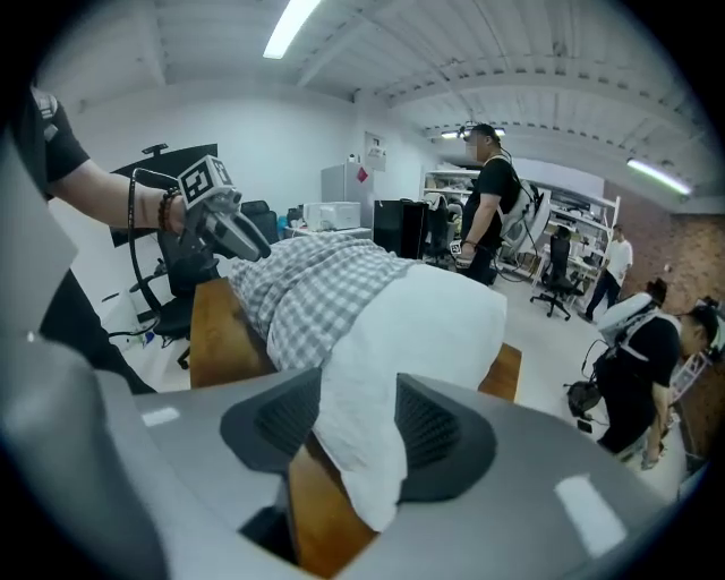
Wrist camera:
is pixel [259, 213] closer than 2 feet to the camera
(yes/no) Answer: no
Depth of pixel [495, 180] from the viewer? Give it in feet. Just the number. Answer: 2.3
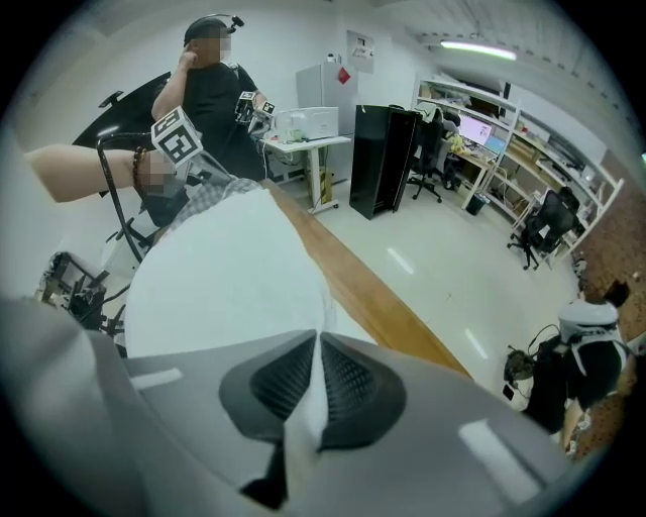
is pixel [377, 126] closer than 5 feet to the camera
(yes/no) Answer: yes
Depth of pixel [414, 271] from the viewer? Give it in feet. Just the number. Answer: 3.8
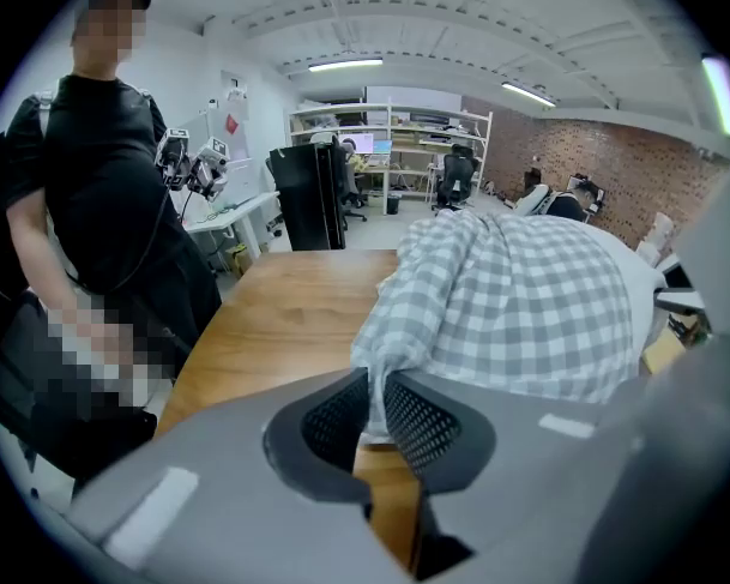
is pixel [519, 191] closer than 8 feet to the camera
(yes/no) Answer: no
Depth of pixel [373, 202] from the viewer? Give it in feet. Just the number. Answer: 9.8
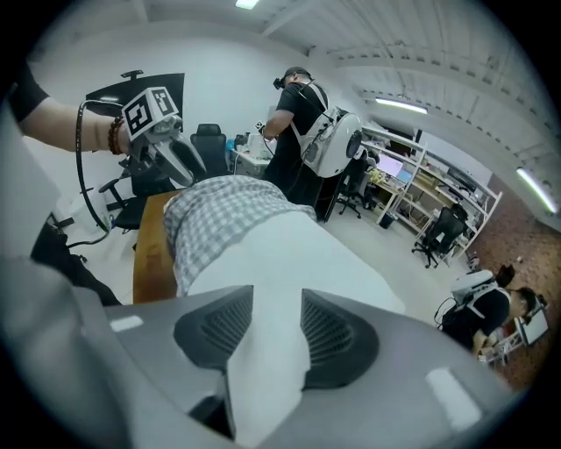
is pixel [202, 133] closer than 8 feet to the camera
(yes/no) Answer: yes
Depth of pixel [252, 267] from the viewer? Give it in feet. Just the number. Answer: 0.5
